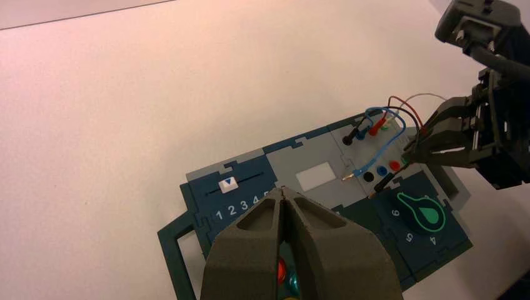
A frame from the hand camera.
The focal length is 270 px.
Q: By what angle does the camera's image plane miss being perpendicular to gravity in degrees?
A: 27 degrees
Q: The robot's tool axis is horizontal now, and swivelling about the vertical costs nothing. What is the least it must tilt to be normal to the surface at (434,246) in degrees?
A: 90 degrees
